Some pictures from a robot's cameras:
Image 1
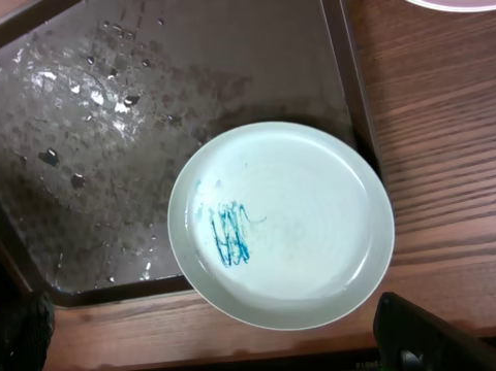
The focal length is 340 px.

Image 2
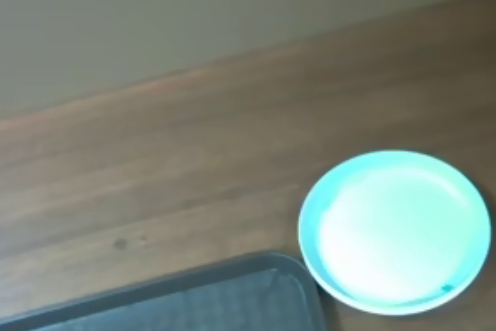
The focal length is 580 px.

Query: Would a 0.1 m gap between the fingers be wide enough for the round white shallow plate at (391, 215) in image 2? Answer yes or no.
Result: no
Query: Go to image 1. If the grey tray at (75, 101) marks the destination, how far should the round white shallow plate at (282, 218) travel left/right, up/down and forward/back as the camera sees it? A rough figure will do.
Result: left 0.19 m / up 0.11 m / forward 0.01 m
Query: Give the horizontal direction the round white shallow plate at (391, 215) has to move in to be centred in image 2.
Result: left
